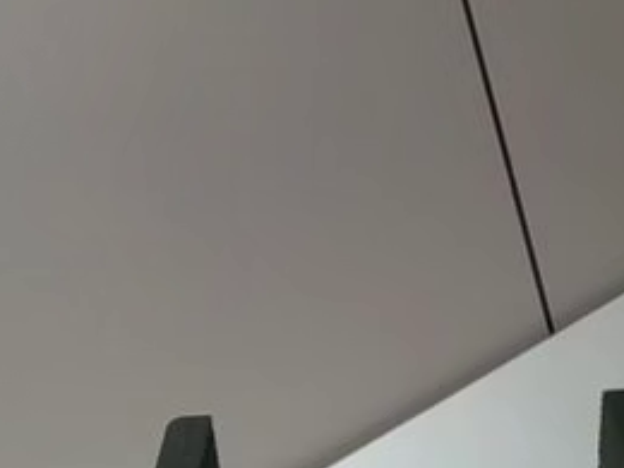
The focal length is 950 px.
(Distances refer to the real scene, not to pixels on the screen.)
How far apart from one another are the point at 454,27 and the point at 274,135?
12.6 centimetres

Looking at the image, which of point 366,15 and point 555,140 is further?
point 555,140

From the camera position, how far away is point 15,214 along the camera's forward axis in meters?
0.470

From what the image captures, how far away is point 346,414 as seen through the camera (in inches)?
22.74

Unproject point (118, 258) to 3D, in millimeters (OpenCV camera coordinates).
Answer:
(-99, 11, 497)

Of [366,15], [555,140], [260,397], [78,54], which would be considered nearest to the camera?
[78,54]

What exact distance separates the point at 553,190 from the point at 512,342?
10.1 centimetres

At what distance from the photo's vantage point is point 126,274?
501mm

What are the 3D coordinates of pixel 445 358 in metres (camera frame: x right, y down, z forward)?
(0.083, 0.076, 0.598)

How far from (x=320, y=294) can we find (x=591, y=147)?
8.04 inches

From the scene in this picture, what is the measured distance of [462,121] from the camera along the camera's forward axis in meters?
0.559

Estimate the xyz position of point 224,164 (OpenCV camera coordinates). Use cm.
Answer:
(-4.6, -3.8, 50.7)

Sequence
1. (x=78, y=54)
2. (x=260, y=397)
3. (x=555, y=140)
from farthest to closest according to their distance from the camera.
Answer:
(x=555, y=140), (x=260, y=397), (x=78, y=54)

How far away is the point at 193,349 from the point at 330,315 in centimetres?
8.1

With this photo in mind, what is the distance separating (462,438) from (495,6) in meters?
0.254

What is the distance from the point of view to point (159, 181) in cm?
49.5

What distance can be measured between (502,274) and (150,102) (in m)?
0.252

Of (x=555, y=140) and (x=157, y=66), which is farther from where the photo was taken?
(x=555, y=140)

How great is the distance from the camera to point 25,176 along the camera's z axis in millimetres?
467

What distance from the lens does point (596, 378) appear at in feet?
1.871

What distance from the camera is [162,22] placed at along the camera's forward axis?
473mm

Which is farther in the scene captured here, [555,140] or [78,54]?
[555,140]

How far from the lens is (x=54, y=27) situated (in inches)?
17.86
